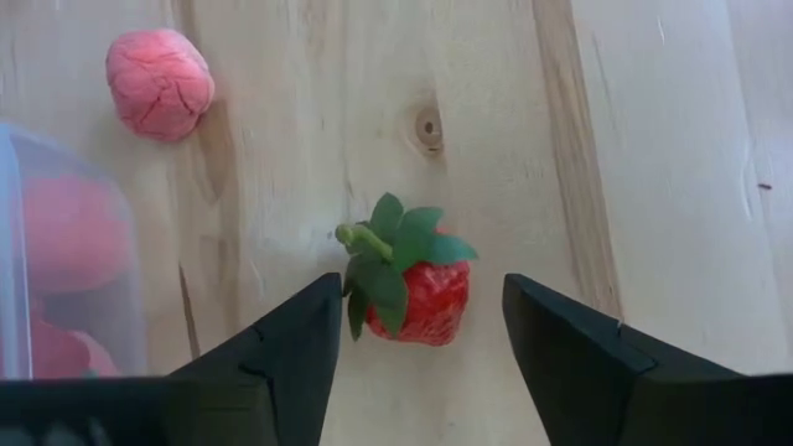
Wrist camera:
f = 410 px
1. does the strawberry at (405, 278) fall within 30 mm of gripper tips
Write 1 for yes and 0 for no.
1
